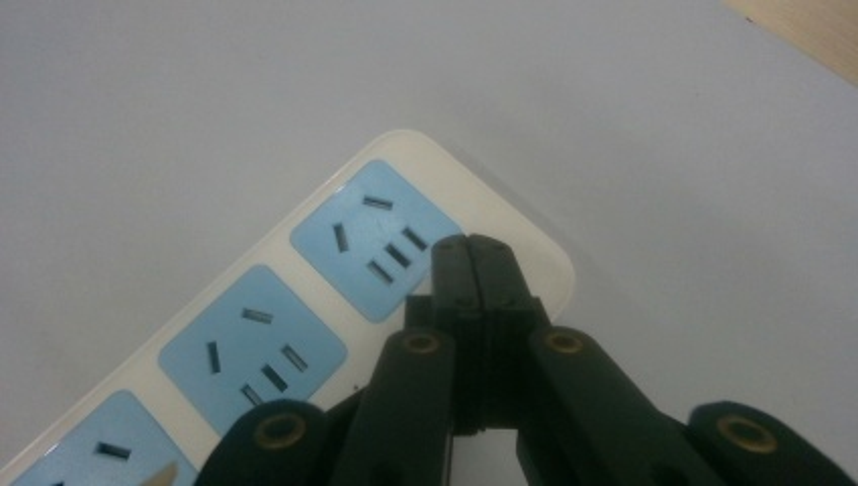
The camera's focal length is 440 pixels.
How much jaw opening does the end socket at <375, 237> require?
3.4 cm.

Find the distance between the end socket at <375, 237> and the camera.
11.7 cm.

